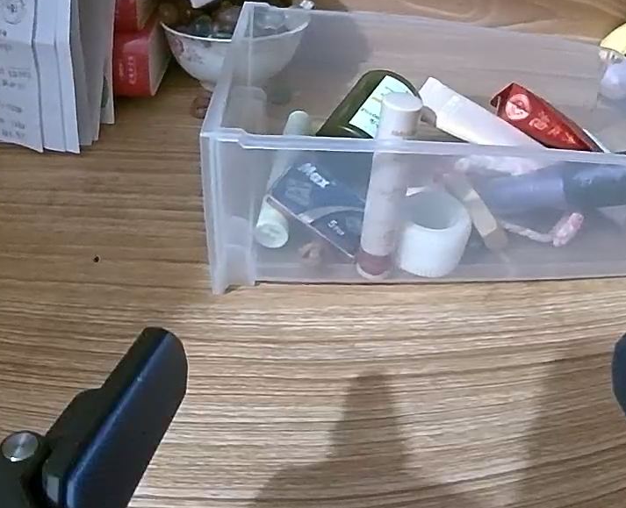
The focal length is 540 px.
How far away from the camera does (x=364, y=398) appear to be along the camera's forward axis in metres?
0.196

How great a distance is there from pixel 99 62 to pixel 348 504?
27.7 cm

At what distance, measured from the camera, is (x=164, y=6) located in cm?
32.7

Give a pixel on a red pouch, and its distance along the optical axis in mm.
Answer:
(540, 125), 294 mm

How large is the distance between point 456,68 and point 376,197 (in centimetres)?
17.0

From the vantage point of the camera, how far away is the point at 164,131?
33.1 cm

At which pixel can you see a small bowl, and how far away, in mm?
[205,54], 328 mm

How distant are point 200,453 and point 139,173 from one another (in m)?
0.174

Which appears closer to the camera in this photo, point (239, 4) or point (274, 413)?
point (274, 413)

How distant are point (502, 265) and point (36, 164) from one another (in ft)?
0.874

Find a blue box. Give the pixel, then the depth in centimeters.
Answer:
(317, 203), 20.5 centimeters

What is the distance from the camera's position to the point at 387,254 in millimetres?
226

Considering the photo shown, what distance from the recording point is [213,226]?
20.7cm

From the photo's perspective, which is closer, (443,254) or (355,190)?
(355,190)

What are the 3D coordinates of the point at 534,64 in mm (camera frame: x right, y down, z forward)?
(146, -126, 323)

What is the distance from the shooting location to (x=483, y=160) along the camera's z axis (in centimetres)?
19.2

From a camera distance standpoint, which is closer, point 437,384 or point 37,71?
point 437,384

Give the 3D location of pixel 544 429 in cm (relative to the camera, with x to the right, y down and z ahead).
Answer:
(8.5, 6.9, 18.5)

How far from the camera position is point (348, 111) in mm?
262

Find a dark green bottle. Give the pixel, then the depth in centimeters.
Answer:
(364, 110), 26.1 centimeters

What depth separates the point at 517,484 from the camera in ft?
0.550
